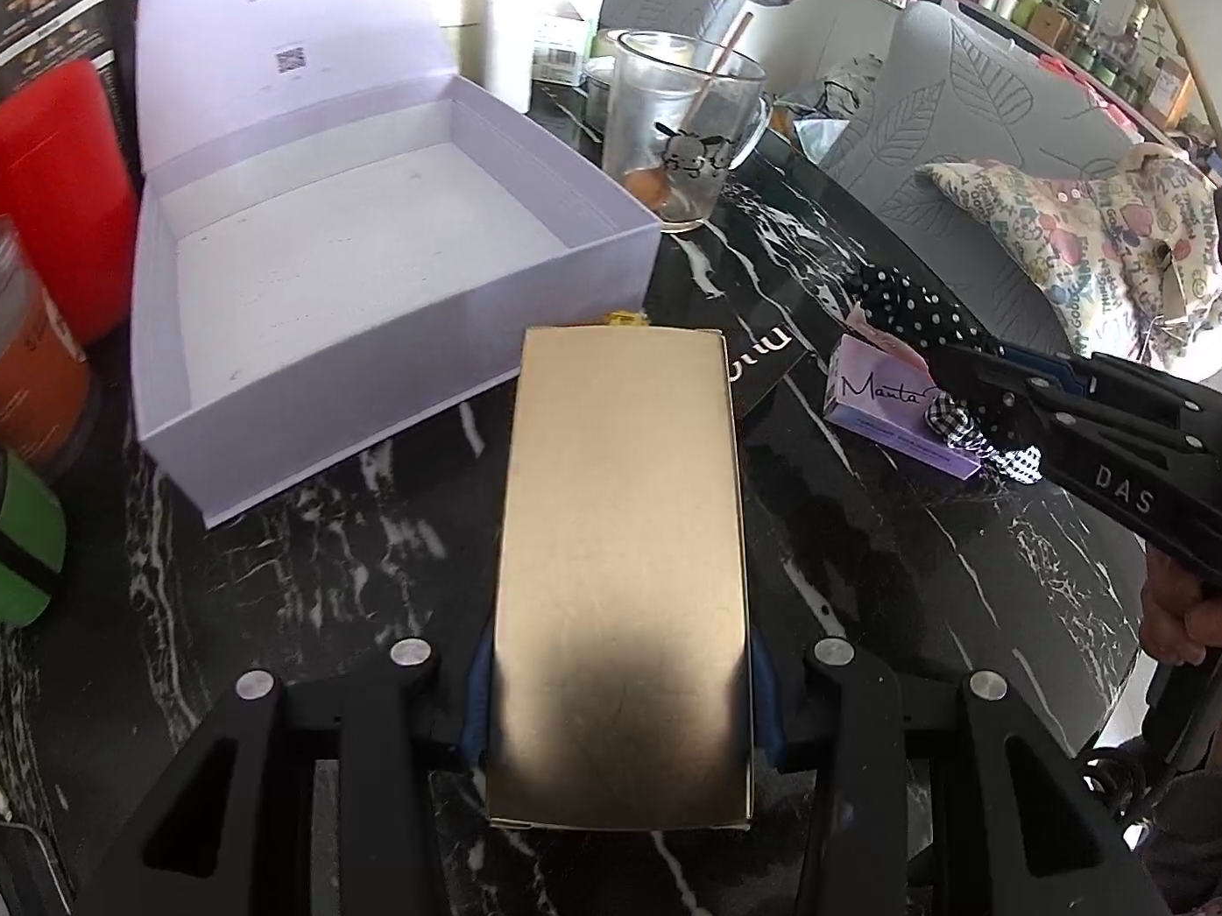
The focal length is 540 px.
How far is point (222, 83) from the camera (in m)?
0.227
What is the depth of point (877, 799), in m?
0.047
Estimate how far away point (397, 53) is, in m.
0.286
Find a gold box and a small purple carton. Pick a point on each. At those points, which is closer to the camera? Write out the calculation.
Gold box: pixel (620, 668), depth ≈ 8.3 cm
Small purple carton: pixel (879, 396), depth ≈ 24.1 cm
Comparison: 8.3 < 24.1
Closer: gold box
